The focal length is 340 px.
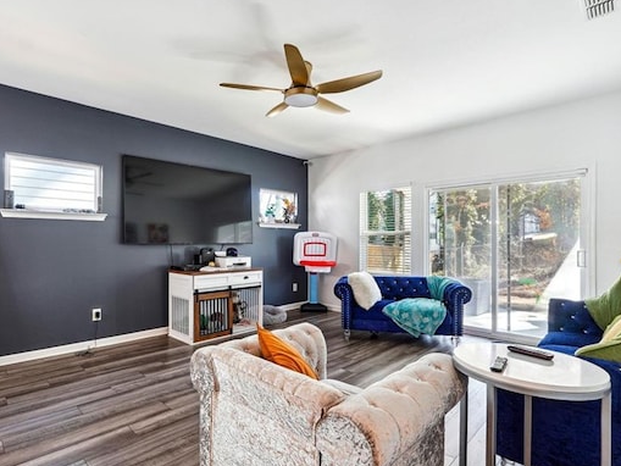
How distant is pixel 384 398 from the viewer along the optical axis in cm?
112

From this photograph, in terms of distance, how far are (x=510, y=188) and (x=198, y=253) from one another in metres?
4.12

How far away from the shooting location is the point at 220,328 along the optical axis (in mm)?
4253

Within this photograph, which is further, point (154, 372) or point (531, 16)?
point (154, 372)

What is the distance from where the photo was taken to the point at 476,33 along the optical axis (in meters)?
2.60

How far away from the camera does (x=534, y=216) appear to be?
13.8ft

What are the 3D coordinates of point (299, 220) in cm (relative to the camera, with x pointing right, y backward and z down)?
(-22, -623, -23)

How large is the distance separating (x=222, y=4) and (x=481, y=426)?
10.5 feet

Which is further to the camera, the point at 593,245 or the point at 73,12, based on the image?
the point at 593,245

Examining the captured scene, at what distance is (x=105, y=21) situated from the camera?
7.56 ft

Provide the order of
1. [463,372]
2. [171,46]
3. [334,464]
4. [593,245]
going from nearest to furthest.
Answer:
[334,464] < [463,372] < [171,46] < [593,245]

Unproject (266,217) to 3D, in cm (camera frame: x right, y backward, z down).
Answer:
(-74, -565, -25)

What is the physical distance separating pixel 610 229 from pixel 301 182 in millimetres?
4260

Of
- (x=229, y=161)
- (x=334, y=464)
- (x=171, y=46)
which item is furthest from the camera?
(x=229, y=161)

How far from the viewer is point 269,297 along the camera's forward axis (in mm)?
5623

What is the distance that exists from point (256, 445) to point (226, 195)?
4.02m

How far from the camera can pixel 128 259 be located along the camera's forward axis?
13.1 ft

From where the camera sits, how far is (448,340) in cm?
419

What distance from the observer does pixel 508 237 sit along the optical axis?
438cm

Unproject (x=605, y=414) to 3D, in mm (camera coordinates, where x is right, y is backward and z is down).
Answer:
(1074, -1299, 664)

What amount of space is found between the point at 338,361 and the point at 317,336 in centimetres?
157

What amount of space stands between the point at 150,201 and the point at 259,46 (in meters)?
2.40

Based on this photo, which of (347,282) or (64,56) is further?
(347,282)
